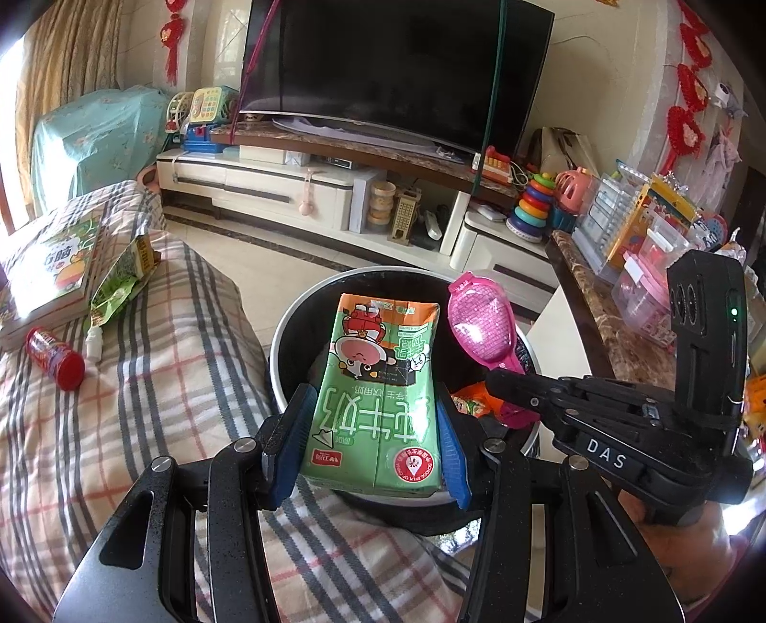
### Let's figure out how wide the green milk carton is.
43 millimeters

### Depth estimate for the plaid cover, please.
171 millimeters

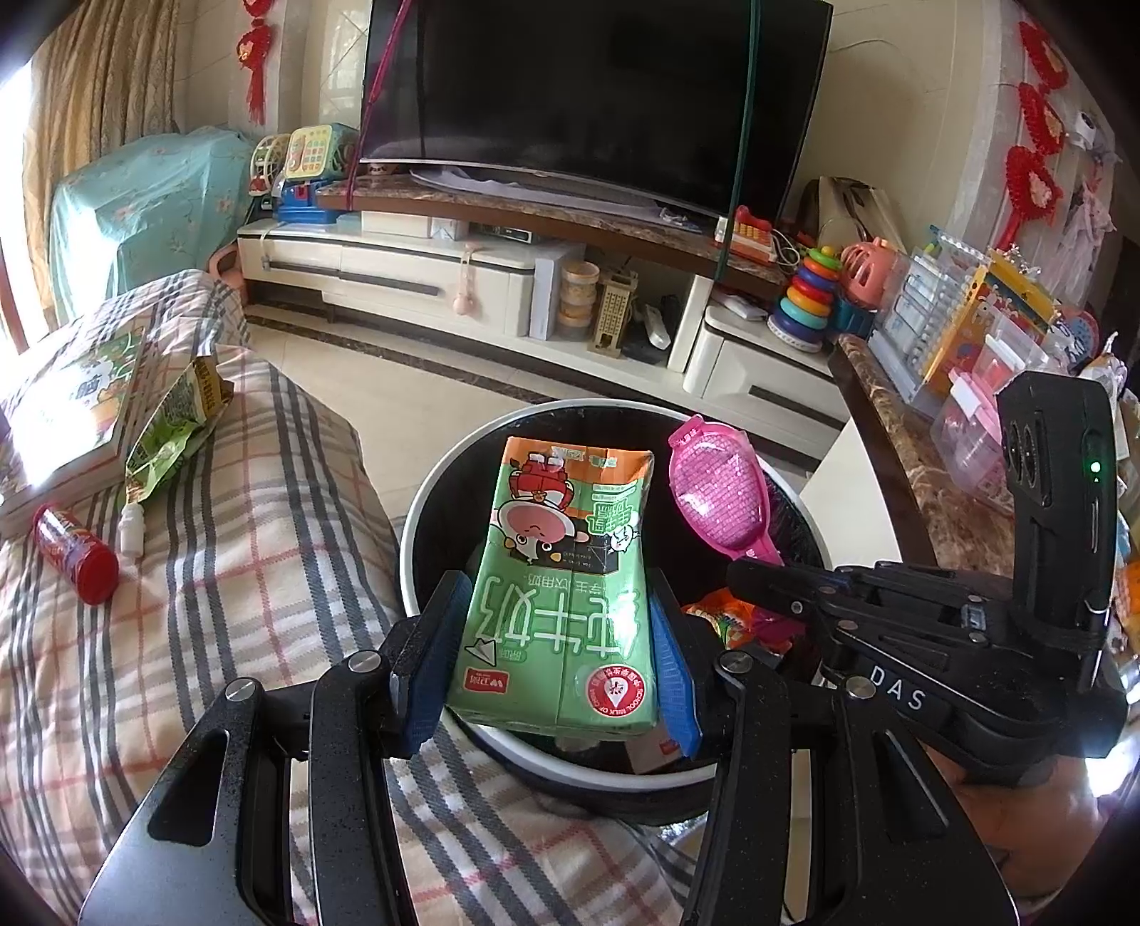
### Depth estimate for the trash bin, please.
203 millimeters

